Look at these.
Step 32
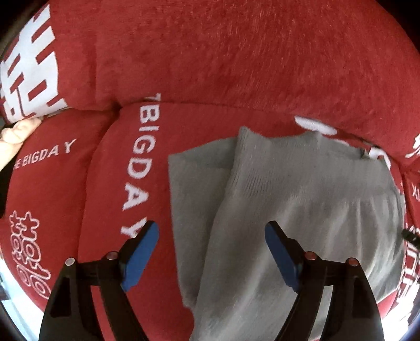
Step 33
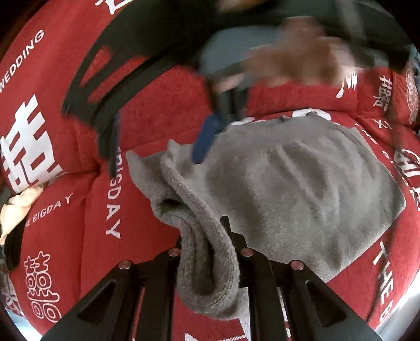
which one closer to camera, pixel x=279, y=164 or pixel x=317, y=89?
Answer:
pixel x=279, y=164
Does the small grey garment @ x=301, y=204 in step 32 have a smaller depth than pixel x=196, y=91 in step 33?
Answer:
yes
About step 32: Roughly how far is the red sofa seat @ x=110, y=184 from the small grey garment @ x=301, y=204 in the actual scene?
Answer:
9.0 inches
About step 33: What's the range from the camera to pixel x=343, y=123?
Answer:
11.8 inches
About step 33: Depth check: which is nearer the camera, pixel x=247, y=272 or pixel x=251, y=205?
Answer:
pixel x=247, y=272
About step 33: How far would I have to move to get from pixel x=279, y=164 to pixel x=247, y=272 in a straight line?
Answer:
6.6 inches
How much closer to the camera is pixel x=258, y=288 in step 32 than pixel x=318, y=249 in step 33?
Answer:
1.1 inches
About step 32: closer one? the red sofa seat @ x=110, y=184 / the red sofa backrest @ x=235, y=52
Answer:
the red sofa backrest
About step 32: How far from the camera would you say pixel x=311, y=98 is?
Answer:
5.9 inches
